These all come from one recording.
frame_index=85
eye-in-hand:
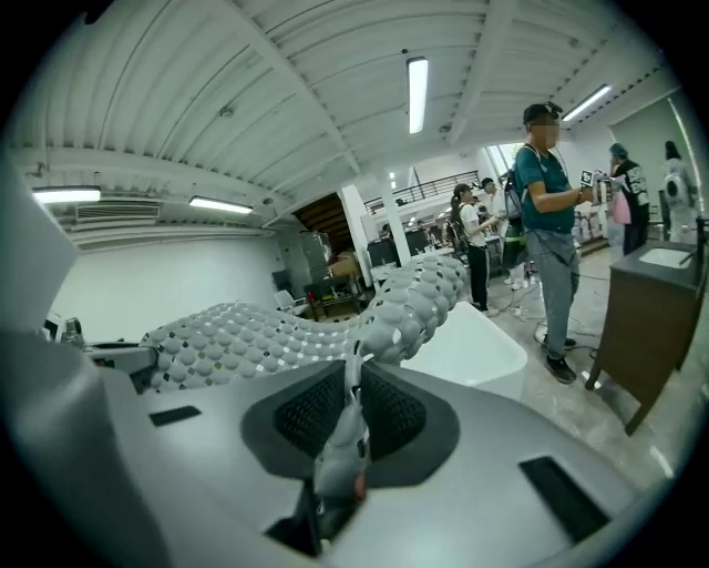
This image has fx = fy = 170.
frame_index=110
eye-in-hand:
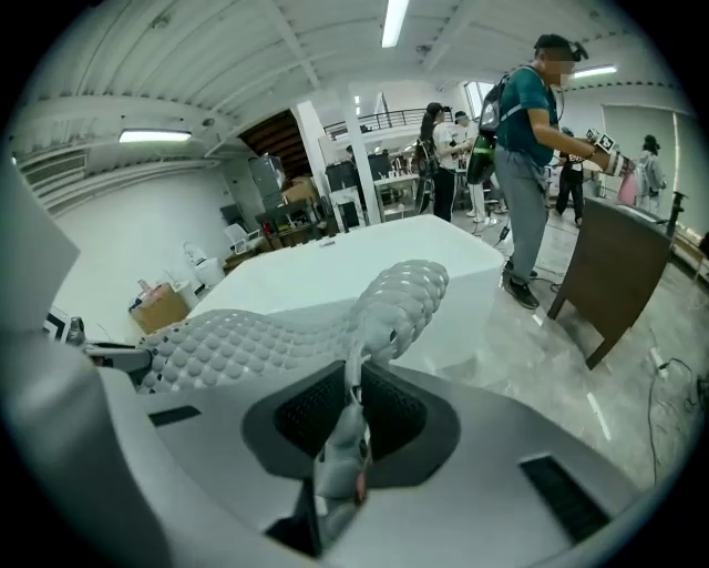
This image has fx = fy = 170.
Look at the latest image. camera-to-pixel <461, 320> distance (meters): 0.55
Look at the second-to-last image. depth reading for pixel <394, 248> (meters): 3.48
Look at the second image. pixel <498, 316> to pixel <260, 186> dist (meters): 4.32
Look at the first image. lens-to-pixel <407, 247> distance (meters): 3.15
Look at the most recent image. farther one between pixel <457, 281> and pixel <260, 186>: pixel <260, 186>
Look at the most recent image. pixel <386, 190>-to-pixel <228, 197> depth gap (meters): 0.61
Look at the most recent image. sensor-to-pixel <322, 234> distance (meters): 3.27
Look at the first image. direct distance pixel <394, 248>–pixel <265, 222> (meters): 3.17
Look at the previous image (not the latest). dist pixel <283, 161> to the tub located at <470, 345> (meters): 3.10
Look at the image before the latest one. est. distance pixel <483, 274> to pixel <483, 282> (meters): 0.09
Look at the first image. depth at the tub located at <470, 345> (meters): 0.65
